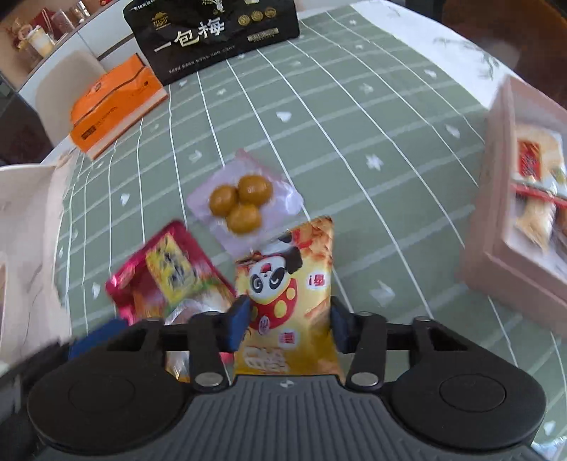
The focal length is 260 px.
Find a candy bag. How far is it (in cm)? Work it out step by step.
Position in the image: (286, 202)
Edges: (211, 232), (275, 175)
Size in pixels = √((275 − 211)² + (232 − 175)²) = 86 px
Physical size ≈ 7.5 cm
Distance from the camera = focal length × physical size ÷ size in pixels = 260 × 7.5 ÷ 86 = 22.7 cm
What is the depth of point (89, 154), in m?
0.30
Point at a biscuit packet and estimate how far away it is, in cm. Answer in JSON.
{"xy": [286, 277], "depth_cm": 12.2}
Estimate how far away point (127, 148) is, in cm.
30.3
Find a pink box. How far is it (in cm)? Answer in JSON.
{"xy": [500, 265], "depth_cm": 11.3}
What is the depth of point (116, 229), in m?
0.25
